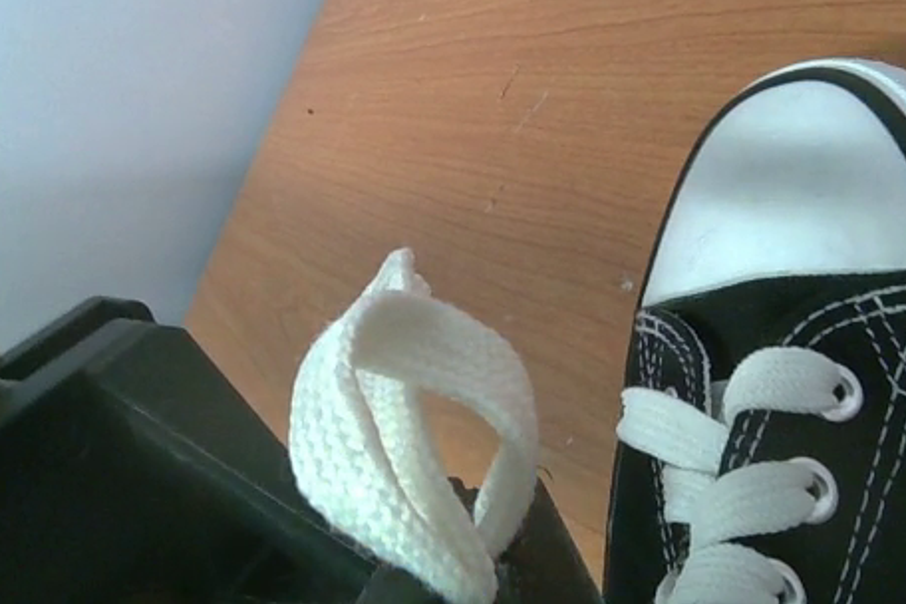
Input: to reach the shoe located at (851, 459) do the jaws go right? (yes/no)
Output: yes
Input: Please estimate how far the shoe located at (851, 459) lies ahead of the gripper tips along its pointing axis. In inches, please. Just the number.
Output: 0.8
